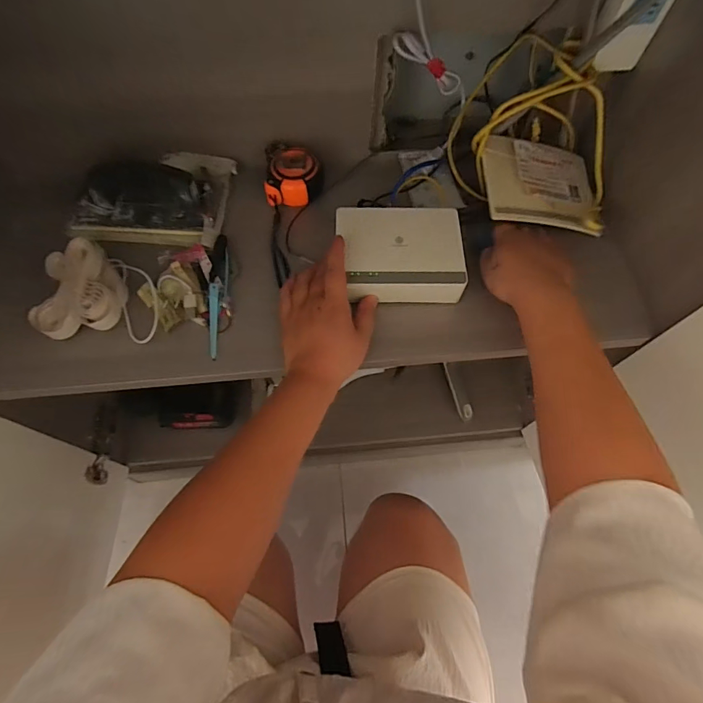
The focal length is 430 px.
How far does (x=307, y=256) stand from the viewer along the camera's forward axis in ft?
1.684

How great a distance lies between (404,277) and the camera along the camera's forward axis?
1.503ft

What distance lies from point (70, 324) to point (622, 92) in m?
0.667

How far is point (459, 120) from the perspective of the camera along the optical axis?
53.2 centimetres

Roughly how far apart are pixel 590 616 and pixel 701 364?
1.028 feet

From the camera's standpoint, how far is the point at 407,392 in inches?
32.90

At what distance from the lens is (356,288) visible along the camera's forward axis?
0.456 meters

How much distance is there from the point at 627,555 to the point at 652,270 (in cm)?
35.1

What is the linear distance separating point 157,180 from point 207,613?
450 millimetres

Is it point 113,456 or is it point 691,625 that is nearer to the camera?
point 691,625

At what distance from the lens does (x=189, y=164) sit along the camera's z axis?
0.552m

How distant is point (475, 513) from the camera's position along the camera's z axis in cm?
84.7

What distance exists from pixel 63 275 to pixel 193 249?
0.135m

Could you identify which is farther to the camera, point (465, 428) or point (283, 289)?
point (465, 428)

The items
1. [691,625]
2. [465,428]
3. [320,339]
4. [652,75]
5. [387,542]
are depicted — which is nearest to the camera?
[691,625]

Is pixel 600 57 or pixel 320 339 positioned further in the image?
pixel 600 57

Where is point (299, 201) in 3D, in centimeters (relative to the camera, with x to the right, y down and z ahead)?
(-6.5, -18.6, 52.9)

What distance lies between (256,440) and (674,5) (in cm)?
57.5

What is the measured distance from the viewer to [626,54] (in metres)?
0.466

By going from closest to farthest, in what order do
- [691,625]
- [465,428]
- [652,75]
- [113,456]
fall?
[691,625] < [652,75] < [113,456] < [465,428]

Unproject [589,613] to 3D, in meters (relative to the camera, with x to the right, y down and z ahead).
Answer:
(0.137, 0.151, 0.245)

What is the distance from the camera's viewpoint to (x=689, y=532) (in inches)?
10.59

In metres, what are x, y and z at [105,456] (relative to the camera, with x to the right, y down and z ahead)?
(-0.398, 0.170, 0.690)
